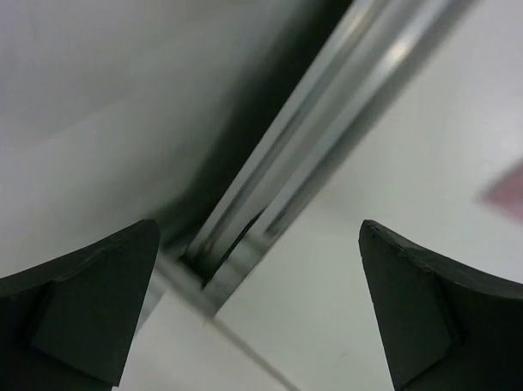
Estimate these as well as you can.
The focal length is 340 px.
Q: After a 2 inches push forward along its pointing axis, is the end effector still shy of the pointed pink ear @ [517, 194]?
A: No
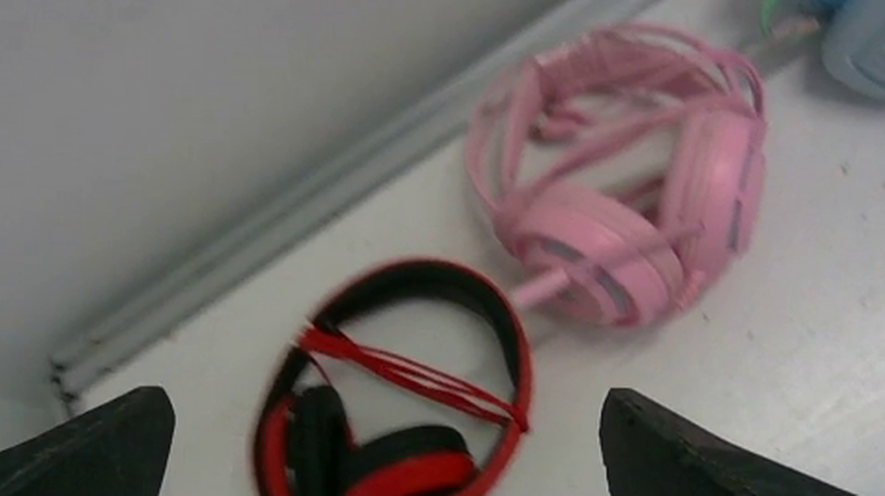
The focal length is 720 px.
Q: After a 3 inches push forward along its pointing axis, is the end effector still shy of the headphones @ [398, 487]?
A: Yes
